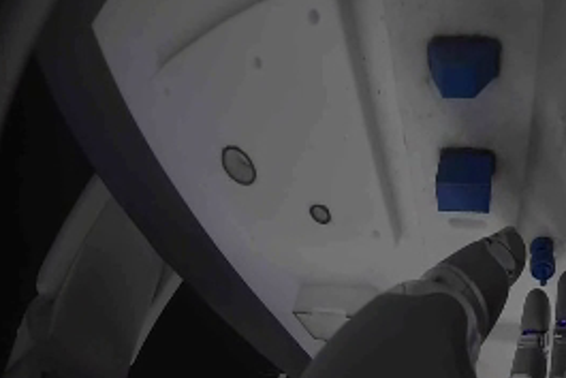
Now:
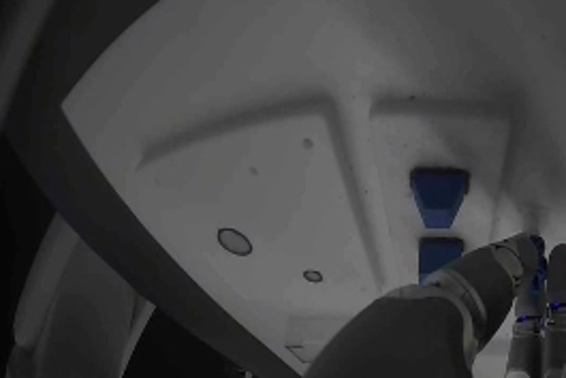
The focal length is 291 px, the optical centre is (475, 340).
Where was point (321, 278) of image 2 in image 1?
[329, 217]
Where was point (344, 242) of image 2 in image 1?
[353, 157]
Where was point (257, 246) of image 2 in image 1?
[261, 171]
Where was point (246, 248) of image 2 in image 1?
[250, 175]
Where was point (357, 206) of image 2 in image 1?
[369, 107]
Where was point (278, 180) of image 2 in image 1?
[281, 71]
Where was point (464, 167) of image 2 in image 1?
[494, 34]
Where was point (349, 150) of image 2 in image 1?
[360, 34]
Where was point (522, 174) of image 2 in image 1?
[565, 61]
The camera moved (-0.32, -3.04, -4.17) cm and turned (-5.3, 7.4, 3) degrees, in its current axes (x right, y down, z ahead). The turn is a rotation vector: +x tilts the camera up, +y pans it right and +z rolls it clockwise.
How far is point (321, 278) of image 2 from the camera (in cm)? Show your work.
Same point in image 1: (329, 217)
Lens distortion: too large to triangulate
Depth ≈ 16.6 cm
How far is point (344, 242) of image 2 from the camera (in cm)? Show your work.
Same point in image 1: (353, 157)
Lens distortion: too large to triangulate
Depth ≈ 14.1 cm
